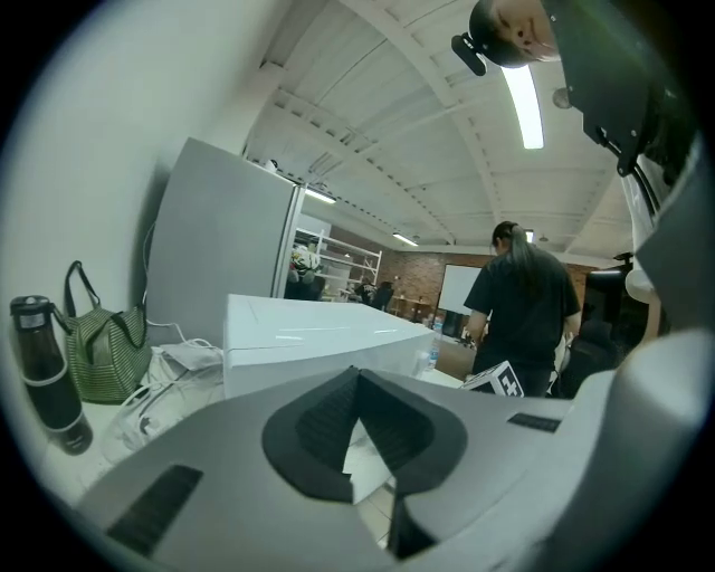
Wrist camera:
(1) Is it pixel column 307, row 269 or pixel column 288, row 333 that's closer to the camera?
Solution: pixel column 288, row 333
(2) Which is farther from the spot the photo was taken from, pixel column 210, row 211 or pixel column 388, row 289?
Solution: pixel column 388, row 289
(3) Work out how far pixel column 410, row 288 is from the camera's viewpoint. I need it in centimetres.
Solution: 579
